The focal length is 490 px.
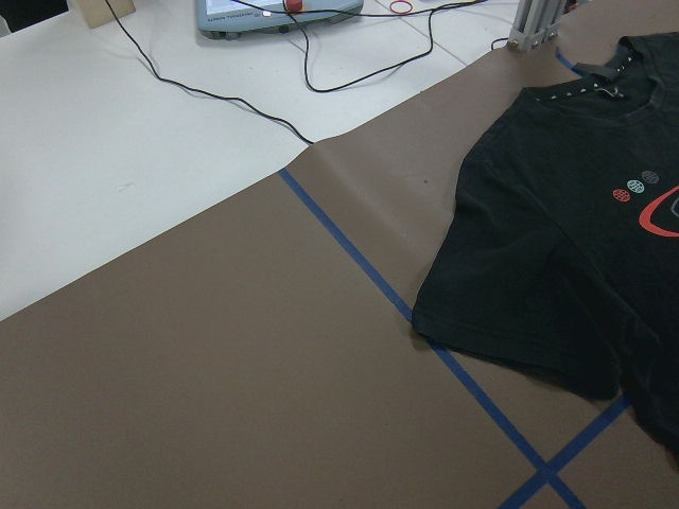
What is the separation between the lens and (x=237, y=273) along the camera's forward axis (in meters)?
0.502

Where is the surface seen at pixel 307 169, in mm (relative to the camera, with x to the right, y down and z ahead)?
(-38, -102, 569)

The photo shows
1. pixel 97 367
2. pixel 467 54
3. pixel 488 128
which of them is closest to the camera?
pixel 97 367

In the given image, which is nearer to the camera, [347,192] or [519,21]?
[347,192]

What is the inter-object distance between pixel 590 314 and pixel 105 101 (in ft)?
2.545

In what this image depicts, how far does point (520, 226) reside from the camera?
51.0cm

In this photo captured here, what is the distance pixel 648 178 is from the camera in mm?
541

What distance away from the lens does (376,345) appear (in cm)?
45.4

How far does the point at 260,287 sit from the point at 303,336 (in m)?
0.070

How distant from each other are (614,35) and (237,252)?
1.950ft

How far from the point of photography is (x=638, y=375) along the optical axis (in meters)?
0.422

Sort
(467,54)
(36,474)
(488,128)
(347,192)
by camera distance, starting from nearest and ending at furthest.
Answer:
1. (36,474)
2. (347,192)
3. (488,128)
4. (467,54)

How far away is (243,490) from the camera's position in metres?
0.394

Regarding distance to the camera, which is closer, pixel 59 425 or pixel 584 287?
pixel 59 425

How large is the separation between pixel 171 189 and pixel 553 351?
0.534 meters

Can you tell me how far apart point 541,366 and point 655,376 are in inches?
3.69

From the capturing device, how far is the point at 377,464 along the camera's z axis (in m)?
0.399

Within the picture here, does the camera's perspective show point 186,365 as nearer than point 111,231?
Yes

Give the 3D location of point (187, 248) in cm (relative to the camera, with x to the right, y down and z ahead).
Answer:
(-16.1, -0.9, 52.0)

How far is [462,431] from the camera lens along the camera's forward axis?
1.347 feet

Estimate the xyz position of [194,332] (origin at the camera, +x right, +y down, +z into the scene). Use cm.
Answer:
(-13.8, 7.1, 47.0)

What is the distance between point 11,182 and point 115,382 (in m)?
0.448

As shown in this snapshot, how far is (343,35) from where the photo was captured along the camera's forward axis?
0.878 m
